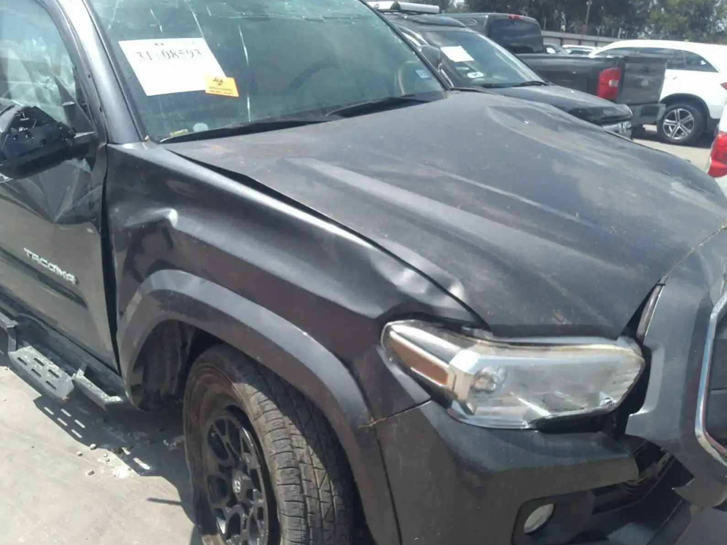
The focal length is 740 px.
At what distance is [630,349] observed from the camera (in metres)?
1.71

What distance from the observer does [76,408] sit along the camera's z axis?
3.50m

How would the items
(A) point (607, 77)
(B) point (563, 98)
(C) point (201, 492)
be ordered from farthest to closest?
1. (A) point (607, 77)
2. (B) point (563, 98)
3. (C) point (201, 492)

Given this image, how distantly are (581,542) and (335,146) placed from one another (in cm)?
135

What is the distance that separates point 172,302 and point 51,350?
1367 millimetres

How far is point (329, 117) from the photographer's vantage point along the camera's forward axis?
272cm

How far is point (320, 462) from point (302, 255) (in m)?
0.54

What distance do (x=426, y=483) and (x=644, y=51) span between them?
47.0 ft

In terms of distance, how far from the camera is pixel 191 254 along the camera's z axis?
2.10 m

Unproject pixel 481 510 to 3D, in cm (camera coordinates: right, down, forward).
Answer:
(26, 53, 163)

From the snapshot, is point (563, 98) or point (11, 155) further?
point (563, 98)

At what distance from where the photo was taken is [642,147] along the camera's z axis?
114 inches

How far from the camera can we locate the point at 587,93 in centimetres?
984

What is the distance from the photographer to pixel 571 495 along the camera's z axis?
5.63 feet

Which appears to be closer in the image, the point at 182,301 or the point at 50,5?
the point at 182,301

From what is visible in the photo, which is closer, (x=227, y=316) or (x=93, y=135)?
(x=227, y=316)

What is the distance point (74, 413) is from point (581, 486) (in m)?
2.60

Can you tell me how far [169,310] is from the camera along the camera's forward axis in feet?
7.12

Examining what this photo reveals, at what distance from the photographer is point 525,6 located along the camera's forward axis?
5771 centimetres

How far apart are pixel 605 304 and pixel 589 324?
9cm

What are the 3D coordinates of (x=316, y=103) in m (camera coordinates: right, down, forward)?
(-0.18, -0.64, 2.81)

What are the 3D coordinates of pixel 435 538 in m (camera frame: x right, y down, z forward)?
(0.17, 0.61, 1.67)

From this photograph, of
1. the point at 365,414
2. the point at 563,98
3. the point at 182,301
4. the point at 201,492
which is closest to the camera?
the point at 365,414
